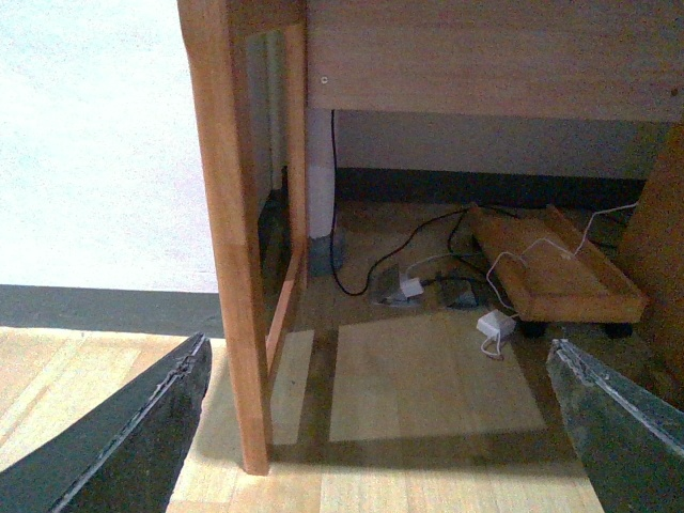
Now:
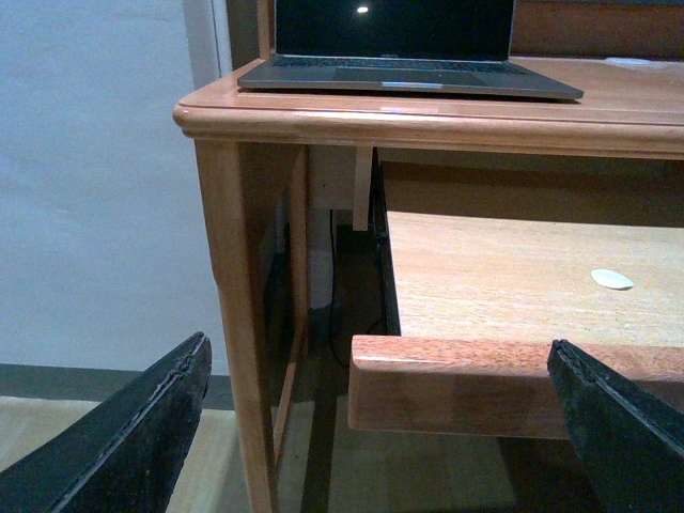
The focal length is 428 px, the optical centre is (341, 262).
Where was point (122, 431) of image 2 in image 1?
on the gripper
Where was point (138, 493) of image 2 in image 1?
on the gripper
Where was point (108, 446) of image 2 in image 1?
on the gripper
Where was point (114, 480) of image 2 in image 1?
on the gripper
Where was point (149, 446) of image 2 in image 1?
on the gripper
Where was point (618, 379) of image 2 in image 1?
on the gripper
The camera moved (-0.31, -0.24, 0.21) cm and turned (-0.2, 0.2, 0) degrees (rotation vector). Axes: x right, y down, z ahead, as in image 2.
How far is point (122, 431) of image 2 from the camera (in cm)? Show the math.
In image 1: it moves with the camera, so can't triangulate
Depth by eye ≈ 6.7 cm
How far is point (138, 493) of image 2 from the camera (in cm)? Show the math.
In image 1: it moves with the camera, so can't triangulate
Depth by eye ≈ 7.2 cm
